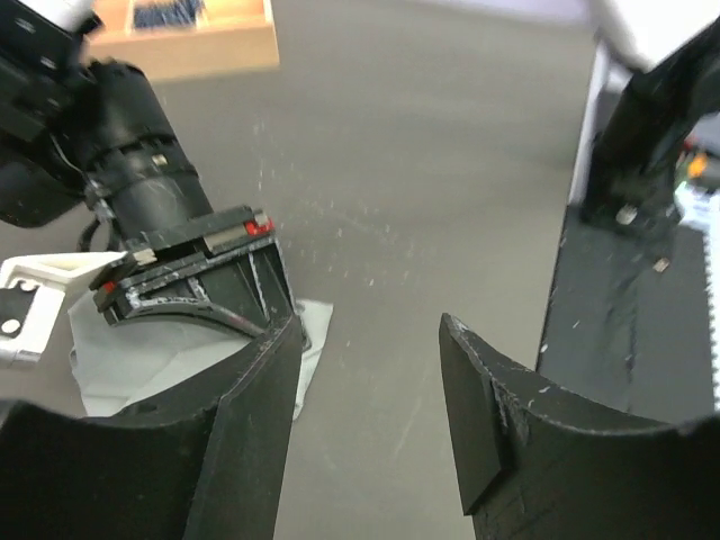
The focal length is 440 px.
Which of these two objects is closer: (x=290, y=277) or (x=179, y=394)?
(x=179, y=394)

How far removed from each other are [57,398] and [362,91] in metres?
0.401

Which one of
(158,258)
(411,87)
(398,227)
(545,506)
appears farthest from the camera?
(411,87)

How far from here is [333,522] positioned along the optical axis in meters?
0.257

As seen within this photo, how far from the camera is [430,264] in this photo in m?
0.358

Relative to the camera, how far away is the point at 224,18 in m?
0.528

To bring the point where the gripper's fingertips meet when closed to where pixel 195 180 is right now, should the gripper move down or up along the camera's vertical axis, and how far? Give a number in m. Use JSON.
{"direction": "up", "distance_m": 0.074}

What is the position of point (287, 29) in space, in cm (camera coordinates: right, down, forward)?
(-10.1, -30.9, 55.9)

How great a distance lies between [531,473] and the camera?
2.50 inches

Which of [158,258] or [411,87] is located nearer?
[158,258]

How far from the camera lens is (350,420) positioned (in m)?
0.290

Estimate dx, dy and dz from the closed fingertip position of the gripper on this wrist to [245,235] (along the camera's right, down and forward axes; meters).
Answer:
(-0.074, -0.041, 0.120)

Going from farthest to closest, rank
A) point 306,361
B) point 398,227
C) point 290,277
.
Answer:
point 398,227, point 290,277, point 306,361

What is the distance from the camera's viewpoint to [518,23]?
1.857 ft

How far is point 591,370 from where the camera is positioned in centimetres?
30.4

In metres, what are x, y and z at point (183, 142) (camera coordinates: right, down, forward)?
(-0.184, -0.130, 0.442)

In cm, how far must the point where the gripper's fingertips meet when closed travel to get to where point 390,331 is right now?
17.9

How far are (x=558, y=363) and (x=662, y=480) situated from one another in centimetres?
29.4

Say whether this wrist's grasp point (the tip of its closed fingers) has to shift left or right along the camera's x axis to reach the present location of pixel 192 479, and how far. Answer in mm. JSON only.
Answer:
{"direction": "left", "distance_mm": 25}

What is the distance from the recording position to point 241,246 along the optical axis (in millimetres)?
267

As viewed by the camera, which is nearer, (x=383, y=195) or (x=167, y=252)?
(x=167, y=252)

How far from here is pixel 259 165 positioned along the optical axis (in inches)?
16.63

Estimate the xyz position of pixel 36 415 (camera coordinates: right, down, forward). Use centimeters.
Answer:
(-2.9, 1.3, 3.8)

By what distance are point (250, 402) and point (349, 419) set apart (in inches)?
8.42

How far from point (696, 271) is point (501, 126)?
0.221 m

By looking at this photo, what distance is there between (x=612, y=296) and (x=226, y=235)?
0.938 ft

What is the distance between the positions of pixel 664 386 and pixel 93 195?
1.241 ft
